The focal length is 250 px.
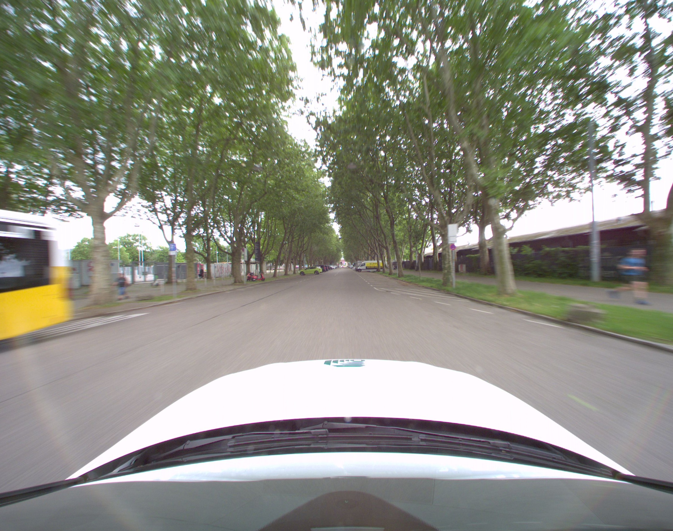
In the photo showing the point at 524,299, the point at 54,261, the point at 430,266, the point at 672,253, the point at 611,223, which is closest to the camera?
the point at 54,261

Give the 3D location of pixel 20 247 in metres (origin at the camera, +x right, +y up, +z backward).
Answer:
(-7.31, 0.38, -5.73)

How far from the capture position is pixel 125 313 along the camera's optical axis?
10.6m

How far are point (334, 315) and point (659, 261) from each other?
49.2ft

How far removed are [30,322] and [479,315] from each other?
454 inches

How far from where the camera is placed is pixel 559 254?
1770cm

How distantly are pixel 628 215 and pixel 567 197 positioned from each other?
1632 cm

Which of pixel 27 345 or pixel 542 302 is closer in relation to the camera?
pixel 27 345

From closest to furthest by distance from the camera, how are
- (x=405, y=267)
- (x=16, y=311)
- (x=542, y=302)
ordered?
(x=16, y=311), (x=542, y=302), (x=405, y=267)

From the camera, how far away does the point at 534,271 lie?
65.1ft

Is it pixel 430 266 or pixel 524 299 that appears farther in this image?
pixel 430 266

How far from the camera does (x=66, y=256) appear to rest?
6553 millimetres

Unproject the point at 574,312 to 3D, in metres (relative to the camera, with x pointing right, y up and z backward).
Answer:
(6.09, -1.23, -6.57)

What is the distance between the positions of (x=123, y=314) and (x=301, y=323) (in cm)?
862

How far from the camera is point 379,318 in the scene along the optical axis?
7.32 metres

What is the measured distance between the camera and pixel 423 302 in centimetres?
1062

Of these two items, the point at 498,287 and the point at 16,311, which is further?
the point at 498,287

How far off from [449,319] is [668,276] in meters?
11.8

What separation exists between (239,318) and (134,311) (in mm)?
6655

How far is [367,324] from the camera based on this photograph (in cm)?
649

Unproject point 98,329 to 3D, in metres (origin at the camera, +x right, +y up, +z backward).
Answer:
(-6.99, -1.86, -7.23)

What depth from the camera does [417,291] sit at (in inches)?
627

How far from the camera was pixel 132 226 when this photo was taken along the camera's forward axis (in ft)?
84.9
